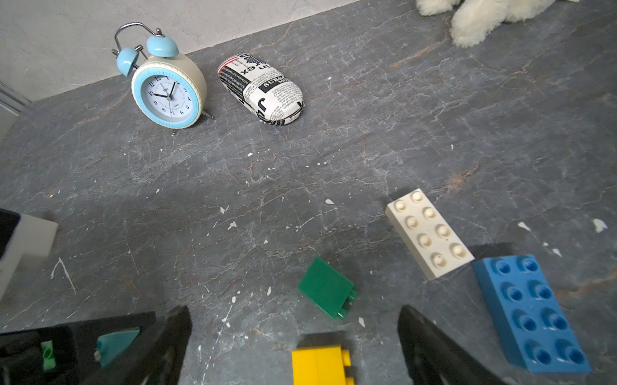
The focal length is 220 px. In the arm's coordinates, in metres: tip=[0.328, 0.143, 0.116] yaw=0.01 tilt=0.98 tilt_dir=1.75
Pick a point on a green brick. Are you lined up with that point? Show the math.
Green brick: at (326, 292)
Spot straight below the gripper: (325, 316)
Gap right in the picture ≈ 0.001 m
Gap up in the picture ≈ 0.017 m
Picture right, in the arm's axes = (cos(yaw), sin(yaw)) = (cos(0.01), sin(0.01)) = (1.000, 0.010)
Picture up, in the arm's axes = (-sin(yaw), cos(yaw)) = (-0.010, 1.000)
Move = gap right × picture right + gap up × picture up = 0.001 × (1.000, 0.010) + 0.017 × (-0.010, 1.000) = (0.001, 0.017) m
Target = tip + move = (0.328, 0.143) + (0.001, 0.017) = (0.329, 0.160) m
Length of the move = √(0.001² + 0.017²) = 0.017 m
Lined up (within 0.02 m)? 0.017 < 0.02, so yes
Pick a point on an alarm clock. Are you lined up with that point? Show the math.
Alarm clock: at (167, 89)
Spot straight below the gripper: (325, 316)
Gap right in the picture ≈ -0.187 m
Gap up in the picture ≈ 0.244 m
Picture right, in the arm's axes = (cos(yaw), sin(yaw)) = (cos(0.01), sin(0.01)) = (1.000, 0.010)
Picture up, in the arm's axes = (-sin(yaw), cos(yaw)) = (-0.010, 1.000)
Move = gap right × picture right + gap up × picture up = -0.187 × (1.000, 0.010) + 0.244 × (-0.010, 1.000) = (-0.189, 0.242) m
Target = tip + move = (0.328, 0.143) + (-0.189, 0.242) = (0.139, 0.385) m
Length of the move = √((-0.189)² + 0.242²) = 0.307 m
Lined up (within 0.02 m)? 0.307 ≥ 0.02, so no
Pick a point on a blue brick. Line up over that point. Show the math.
Blue brick: at (530, 312)
Spot straight below the gripper: (325, 316)
Gap right in the picture ≈ 0.135 m
Gap up in the picture ≈ 0.003 m
Picture right, in the arm's axes = (cos(yaw), sin(yaw)) = (cos(0.01), sin(0.01)) = (1.000, 0.010)
Picture up, in the arm's axes = (-sin(yaw), cos(yaw)) = (-0.010, 1.000)
Move = gap right × picture right + gap up × picture up = 0.135 × (1.000, 0.010) + 0.003 × (-0.010, 1.000) = (0.135, 0.004) m
Target = tip + move = (0.328, 0.143) + (0.135, 0.004) = (0.463, 0.147) m
Length of the move = √(0.135² + 0.004²) = 0.135 m
Lined up before the move (within 0.02 m)? 0.135 ≥ 0.02, so no
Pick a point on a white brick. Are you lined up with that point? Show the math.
White brick: at (429, 233)
Spot straight below the gripper: (325, 316)
Gap right in the picture ≈ 0.089 m
Gap up in the picture ≈ 0.056 m
Picture right, in the arm's axes = (cos(yaw), sin(yaw)) = (cos(0.01), sin(0.01)) = (1.000, 0.010)
Picture up, in the arm's axes = (-sin(yaw), cos(yaw)) = (-0.010, 1.000)
Move = gap right × picture right + gap up × picture up = 0.089 × (1.000, 0.010) + 0.056 × (-0.010, 1.000) = (0.088, 0.057) m
Target = tip + move = (0.328, 0.143) + (0.088, 0.057) = (0.416, 0.200) m
Length of the move = √(0.088² + 0.057²) = 0.105 m
Lined up (within 0.02 m)? 0.105 ≥ 0.02, so no
